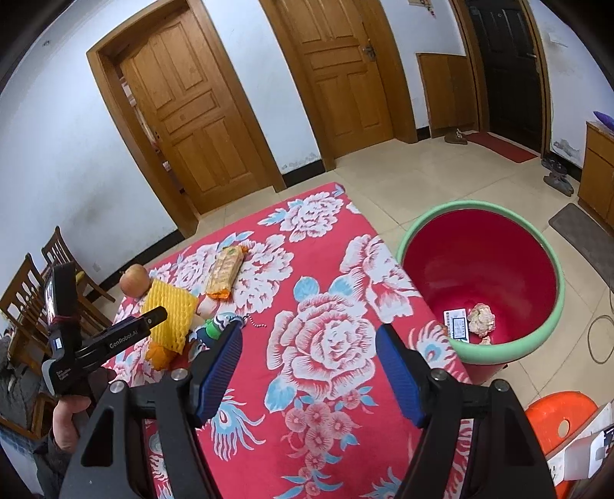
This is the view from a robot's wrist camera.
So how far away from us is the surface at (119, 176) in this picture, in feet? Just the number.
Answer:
4
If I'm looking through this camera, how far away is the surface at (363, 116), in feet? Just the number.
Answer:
6
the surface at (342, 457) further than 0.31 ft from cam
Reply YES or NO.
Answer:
YES
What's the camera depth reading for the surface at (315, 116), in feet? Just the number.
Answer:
5
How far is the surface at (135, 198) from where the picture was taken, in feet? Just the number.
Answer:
5
